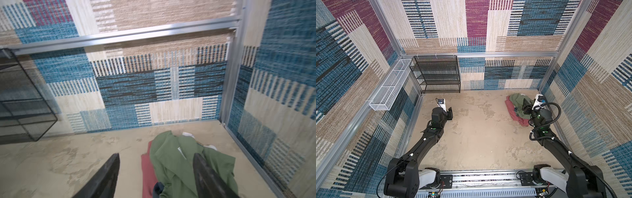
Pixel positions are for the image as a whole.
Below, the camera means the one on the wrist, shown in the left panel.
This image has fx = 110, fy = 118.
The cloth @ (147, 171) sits 29.0 cm from the gripper's fingertips.
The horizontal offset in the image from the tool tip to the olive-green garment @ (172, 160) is 4.4 cm to the right.
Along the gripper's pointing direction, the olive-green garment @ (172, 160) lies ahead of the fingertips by 12.3 cm.
